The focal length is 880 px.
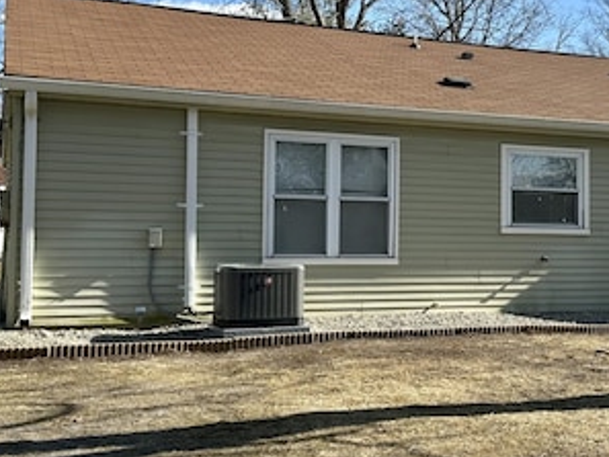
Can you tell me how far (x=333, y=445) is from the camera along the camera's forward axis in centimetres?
528

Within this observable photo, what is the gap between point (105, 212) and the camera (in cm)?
1004

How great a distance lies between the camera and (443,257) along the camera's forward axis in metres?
11.1

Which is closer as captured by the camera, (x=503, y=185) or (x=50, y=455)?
(x=50, y=455)

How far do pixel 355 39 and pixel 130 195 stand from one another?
5798 millimetres

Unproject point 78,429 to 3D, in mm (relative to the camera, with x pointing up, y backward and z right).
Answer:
(-1259, -5848, -1394)

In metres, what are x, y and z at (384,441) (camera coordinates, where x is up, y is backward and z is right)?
(-1.28, -5.34, 0.49)

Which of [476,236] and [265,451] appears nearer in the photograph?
[265,451]

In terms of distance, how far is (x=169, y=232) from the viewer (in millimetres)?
10221

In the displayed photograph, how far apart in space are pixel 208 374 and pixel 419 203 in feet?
13.9

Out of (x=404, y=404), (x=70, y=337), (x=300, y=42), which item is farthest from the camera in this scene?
(x=300, y=42)

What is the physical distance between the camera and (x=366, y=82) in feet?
38.2

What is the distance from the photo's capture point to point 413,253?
11.0 meters

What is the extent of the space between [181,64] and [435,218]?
3.70 m

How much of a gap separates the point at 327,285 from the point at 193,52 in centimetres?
372

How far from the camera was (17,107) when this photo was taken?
10368 millimetres

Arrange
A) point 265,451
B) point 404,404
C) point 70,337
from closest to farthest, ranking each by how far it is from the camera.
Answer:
point 265,451 → point 404,404 → point 70,337

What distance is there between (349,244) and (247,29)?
481 centimetres

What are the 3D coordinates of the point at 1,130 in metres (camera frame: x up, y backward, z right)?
(2.14, -19.98, -6.45)

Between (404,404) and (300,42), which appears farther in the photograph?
(300,42)

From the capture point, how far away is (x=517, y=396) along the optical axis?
6.48 m

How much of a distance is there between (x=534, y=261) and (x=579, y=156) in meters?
1.55

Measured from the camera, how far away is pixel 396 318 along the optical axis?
10.4m
